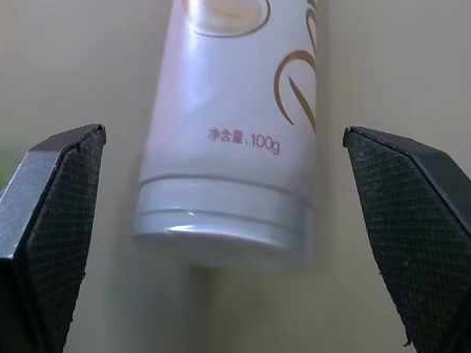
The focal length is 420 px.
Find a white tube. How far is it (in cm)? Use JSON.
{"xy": [227, 171], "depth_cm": 9.5}
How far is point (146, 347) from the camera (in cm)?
9.9
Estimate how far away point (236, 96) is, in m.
0.106
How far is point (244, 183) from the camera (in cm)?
9.4
